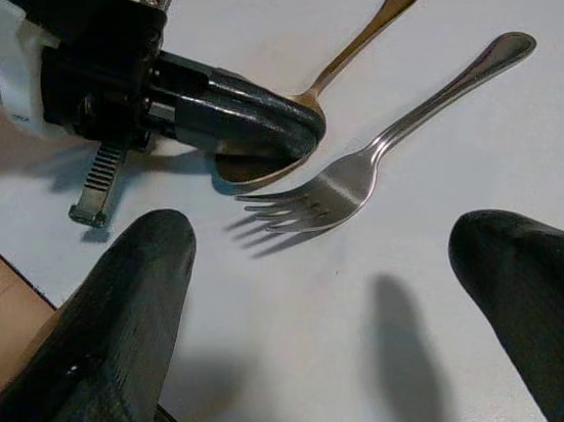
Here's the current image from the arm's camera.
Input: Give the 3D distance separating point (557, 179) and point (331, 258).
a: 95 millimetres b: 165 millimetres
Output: a
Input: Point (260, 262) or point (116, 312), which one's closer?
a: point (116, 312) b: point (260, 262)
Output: a
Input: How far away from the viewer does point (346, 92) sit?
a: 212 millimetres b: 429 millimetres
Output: a
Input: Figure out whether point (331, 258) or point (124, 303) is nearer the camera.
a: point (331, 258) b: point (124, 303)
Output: b
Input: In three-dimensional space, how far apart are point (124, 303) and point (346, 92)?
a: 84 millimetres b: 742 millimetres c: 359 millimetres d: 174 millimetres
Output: d
